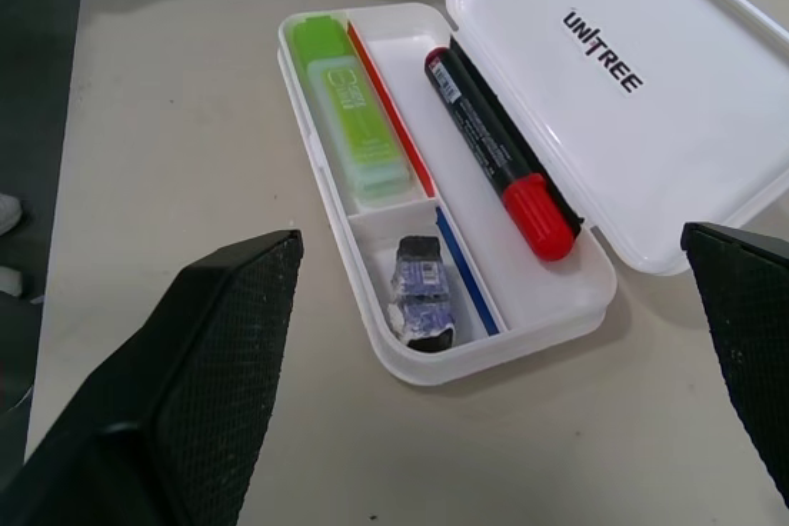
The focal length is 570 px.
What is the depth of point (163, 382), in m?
0.06
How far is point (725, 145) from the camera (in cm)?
19.2
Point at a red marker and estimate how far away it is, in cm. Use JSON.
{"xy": [499, 155], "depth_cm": 23.5}
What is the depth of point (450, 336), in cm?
18.5
